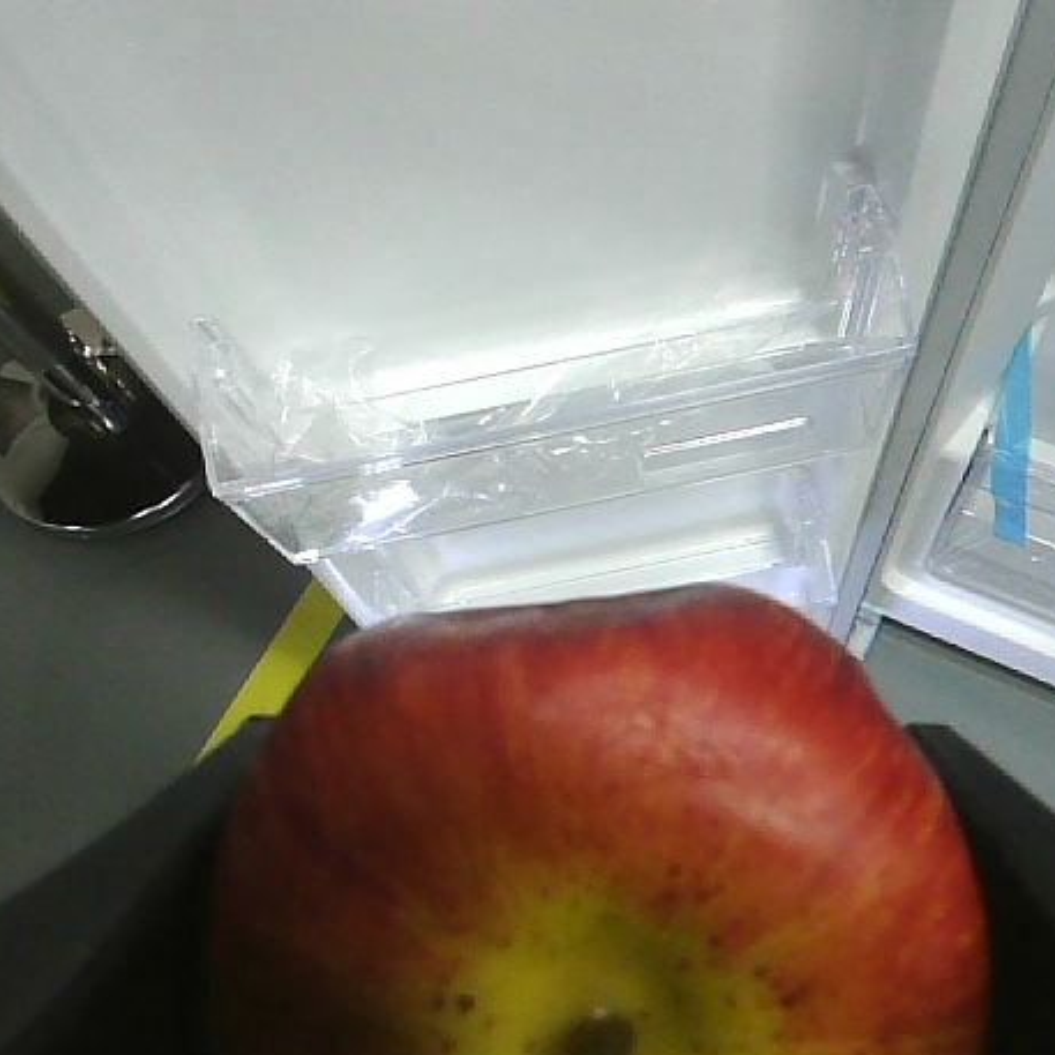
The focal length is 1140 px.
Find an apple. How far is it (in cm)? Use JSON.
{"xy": [619, 853], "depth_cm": 8.4}
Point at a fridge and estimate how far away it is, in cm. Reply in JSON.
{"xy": [809, 301], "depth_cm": 51.2}
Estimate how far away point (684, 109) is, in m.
0.409
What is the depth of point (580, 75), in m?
0.385
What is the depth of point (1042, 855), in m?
0.091
